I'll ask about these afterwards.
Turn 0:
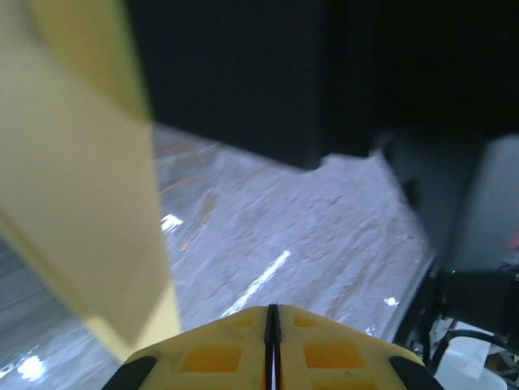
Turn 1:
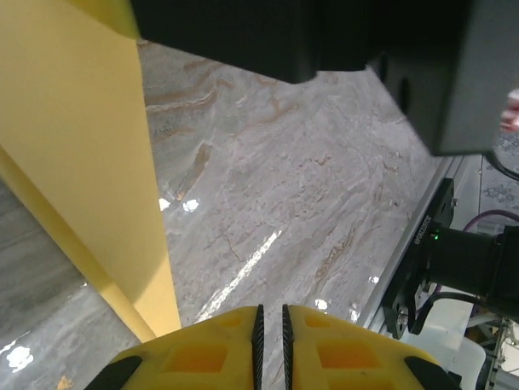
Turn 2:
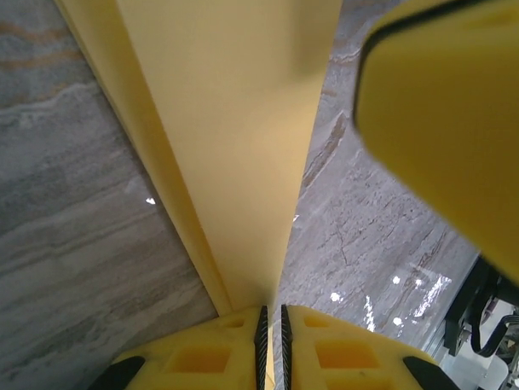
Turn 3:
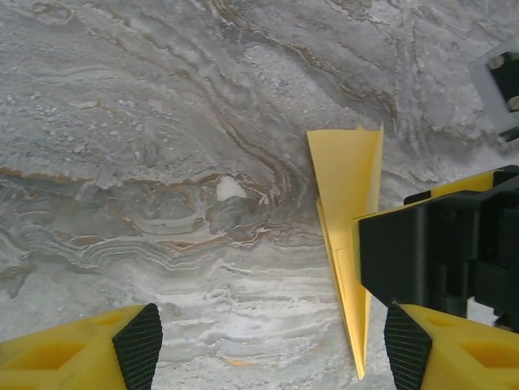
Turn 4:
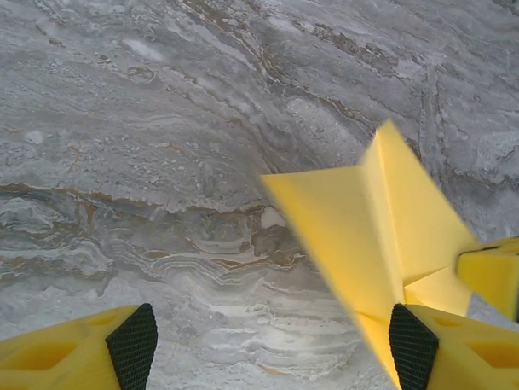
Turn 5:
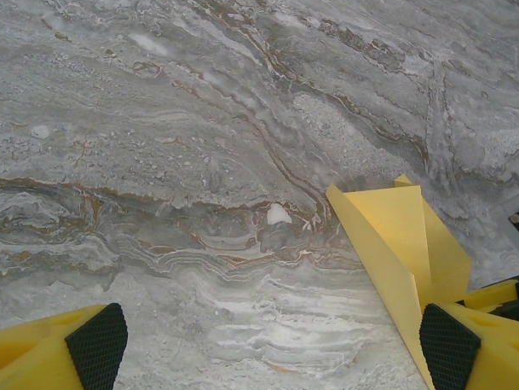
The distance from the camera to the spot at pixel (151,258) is 22.8 centimeters.
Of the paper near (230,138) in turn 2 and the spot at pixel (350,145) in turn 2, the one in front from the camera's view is the paper near (230,138) in turn 2.
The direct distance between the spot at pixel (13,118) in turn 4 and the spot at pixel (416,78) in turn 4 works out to 42.2 centimeters.
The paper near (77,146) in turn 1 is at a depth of 9.3 centimeters.
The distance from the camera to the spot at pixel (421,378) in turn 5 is 27.0 centimeters.
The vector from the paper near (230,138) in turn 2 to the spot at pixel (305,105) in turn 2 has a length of 2.4 centimeters.
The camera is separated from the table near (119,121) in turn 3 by 21.7 centimeters.
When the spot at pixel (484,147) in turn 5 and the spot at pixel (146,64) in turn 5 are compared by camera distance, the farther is the spot at pixel (484,147) in turn 5.
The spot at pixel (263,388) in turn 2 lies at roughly 8.5 centimeters from the camera.
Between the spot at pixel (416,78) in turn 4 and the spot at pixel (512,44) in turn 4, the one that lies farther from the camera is the spot at pixel (512,44) in turn 4.
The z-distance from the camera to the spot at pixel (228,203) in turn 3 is 23.4 centimeters.
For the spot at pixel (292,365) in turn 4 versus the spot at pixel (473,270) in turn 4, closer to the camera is the spot at pixel (473,270) in turn 4.
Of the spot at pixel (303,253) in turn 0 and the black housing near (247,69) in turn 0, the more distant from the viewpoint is the spot at pixel (303,253) in turn 0.
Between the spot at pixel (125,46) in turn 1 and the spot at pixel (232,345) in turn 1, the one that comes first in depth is the spot at pixel (232,345) in turn 1.
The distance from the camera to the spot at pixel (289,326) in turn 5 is 24.6 centimeters.
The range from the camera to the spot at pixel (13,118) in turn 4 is 23.1 centimeters.
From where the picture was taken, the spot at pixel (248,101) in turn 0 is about 6.0 centimeters away.
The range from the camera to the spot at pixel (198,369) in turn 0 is 6.6 centimeters.
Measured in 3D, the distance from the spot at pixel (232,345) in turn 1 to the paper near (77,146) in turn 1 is 6.8 centimeters.
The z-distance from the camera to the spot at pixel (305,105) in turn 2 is 8.2 centimeters.
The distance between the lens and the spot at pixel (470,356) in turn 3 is 6.1 centimeters.
